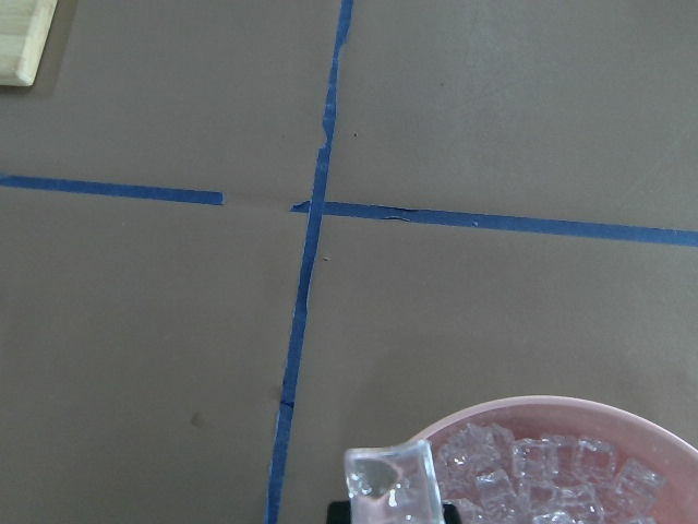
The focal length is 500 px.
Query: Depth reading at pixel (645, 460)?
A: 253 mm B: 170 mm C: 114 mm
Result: A
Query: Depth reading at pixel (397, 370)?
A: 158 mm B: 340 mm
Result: B
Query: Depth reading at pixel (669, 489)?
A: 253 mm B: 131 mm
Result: A
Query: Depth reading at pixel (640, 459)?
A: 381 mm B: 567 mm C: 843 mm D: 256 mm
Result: D
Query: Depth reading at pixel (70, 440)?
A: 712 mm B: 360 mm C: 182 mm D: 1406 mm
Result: B
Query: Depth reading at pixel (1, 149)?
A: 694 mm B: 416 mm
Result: B
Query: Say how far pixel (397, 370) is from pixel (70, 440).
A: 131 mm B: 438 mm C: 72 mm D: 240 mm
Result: D
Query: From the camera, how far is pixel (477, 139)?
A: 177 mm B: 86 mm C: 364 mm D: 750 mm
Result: C
